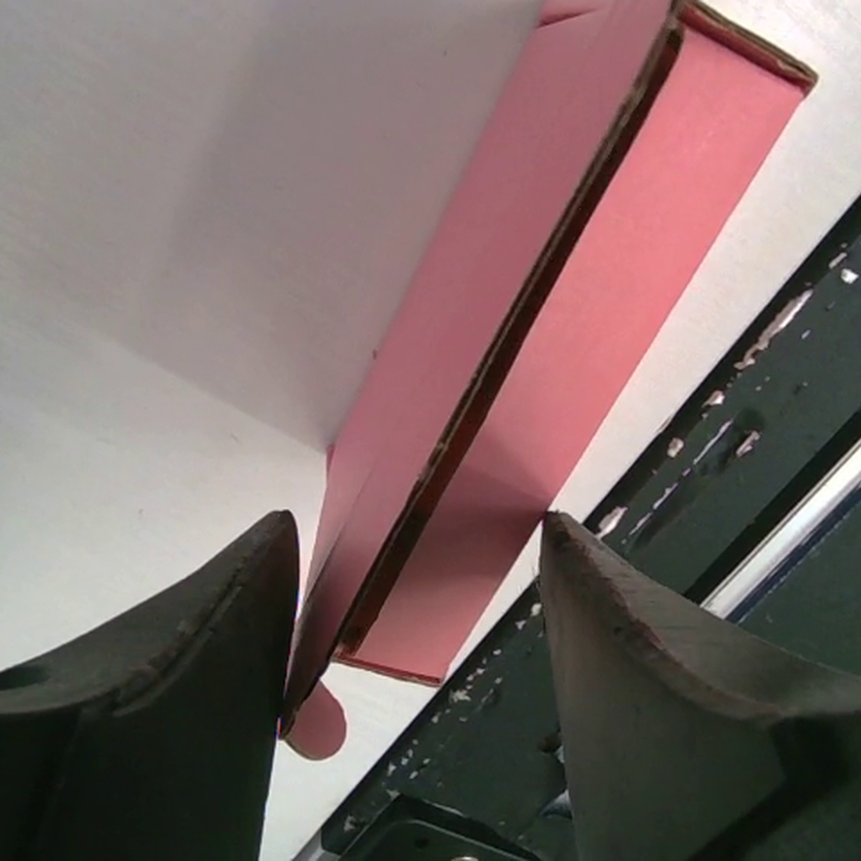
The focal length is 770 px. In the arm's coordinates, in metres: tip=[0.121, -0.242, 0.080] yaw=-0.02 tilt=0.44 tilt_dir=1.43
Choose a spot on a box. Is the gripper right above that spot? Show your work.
Box: at (560, 359)
Going straight down, the gripper lands at: (417, 525)
Error right in the image ≈ 0.022 m
Error up in the image ≈ 0.039 m
Image right, in the arm's axes = (cos(yaw), sin(yaw)) = (cos(-0.02), sin(-0.02)) = (1.000, -0.020)
Image up, in the arm's axes = (-sin(yaw), cos(yaw)) = (0.020, 1.000)
Move = error right × image right + error up × image up = 0.022 × (1.000, -0.020) + 0.039 × (0.020, 1.000) = (0.023, 0.039) m
Target = tip + move = (0.121, -0.242) + (0.023, 0.039) = (0.144, -0.203) m
Distance to move = √(0.023² + 0.039²) = 0.045 m
Lined up (within 0.02 m)? 0.045 ≥ 0.02, so no
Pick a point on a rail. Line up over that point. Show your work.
Rail: at (829, 359)
Going straight down, the gripper lands at: (417, 525)
Error right in the image ≈ 0.120 m
Error up in the image ≈ 0.006 m
Image right, in the arm's axes = (cos(yaw), sin(yaw)) = (cos(-0.02), sin(-0.02)) = (1.000, -0.020)
Image up, in the arm's axes = (-sin(yaw), cos(yaw)) = (0.020, 1.000)
Move = error right × image right + error up × image up = 0.120 × (1.000, -0.020) + 0.006 × (0.020, 1.000) = (0.120, 0.004) m
Target = tip + move = (0.121, -0.242) + (0.120, 0.004) = (0.241, -0.238) m
Distance to move = √(0.120² + 0.004²) = 0.120 m
Already lined up (within 0.02 m)? 0.120 ≥ 0.02, so no
